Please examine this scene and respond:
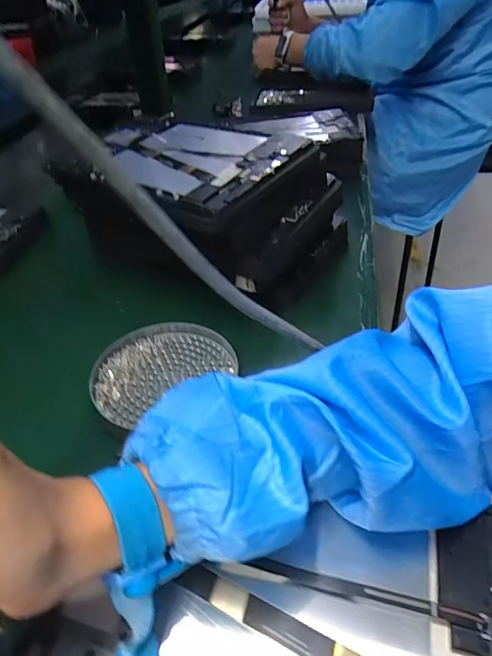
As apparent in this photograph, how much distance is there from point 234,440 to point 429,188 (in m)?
1.10

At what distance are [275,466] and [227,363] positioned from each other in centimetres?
16.5

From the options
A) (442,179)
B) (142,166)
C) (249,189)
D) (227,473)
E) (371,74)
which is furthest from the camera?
(442,179)

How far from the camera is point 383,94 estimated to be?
3.516 ft

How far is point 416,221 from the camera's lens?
1192 millimetres

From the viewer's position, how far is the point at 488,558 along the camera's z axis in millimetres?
242

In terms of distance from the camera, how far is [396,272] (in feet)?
4.66

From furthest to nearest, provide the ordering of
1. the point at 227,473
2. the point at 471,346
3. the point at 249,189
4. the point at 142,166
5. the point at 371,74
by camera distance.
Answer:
the point at 371,74 → the point at 142,166 → the point at 249,189 → the point at 471,346 → the point at 227,473

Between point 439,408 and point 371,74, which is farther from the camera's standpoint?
point 371,74

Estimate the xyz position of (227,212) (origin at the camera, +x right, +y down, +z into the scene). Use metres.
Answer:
(-0.015, -0.092, 0.368)

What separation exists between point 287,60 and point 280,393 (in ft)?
3.52

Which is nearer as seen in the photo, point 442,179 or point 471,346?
point 471,346

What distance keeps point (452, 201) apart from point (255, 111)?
59.8cm

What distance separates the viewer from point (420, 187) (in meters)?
1.13

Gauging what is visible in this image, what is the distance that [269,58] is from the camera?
1085 millimetres

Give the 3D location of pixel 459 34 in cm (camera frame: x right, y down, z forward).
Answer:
(42.3, -57.9, 91.1)

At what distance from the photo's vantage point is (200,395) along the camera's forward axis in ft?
0.81

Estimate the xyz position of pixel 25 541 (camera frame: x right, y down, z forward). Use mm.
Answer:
(-77, 75, 161)

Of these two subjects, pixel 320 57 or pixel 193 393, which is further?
pixel 320 57

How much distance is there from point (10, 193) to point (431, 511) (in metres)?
1.49

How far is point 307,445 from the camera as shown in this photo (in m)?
0.23

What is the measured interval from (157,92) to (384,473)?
755 millimetres

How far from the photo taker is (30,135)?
1303mm
